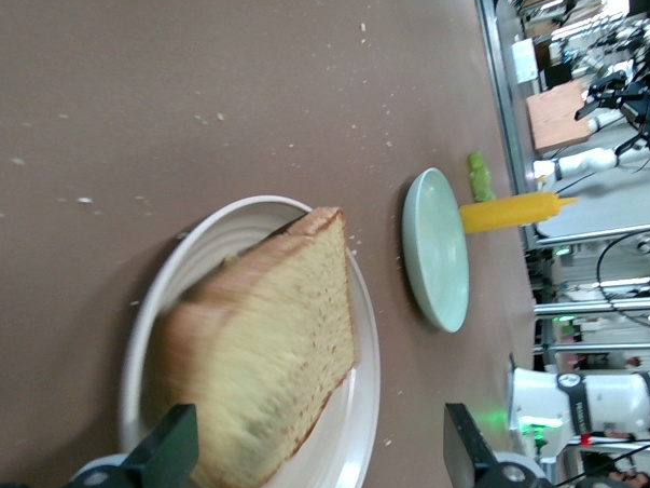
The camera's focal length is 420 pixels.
Prompt: If the goal is clearance from the slice, is the correct sideways move for the gripper right or left?
Response: right

Prompt: Do the gripper's fingertips sit more than 10cm away from the plate at pixel [321, 476], measured in a straight line? Write 1 for yes and 0 for no.
Response: 1

Prompt: With the plate at pixel [321, 476] as the fixed target, is the slice moved down or up in the image?
Response: down

